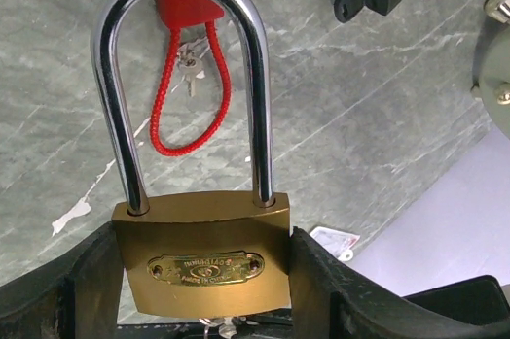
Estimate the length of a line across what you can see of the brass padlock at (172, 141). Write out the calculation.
Physical span: about 4.5 cm
Endpoints: (114, 148), (270, 130)
Span in pixels = sqrt((270 - 114)^2 + (148 - 130)^2) = 157 px
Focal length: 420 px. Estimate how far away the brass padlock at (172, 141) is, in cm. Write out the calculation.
Depth = focal length * physical span / span in pixels = 420 * 4.5 / 157 = 12.0 cm
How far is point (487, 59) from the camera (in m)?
0.442
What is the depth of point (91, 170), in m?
0.277
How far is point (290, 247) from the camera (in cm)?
13.3
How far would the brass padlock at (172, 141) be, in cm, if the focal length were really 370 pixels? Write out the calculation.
Depth = focal length * physical span / span in pixels = 370 * 4.5 / 157 = 10.6 cm
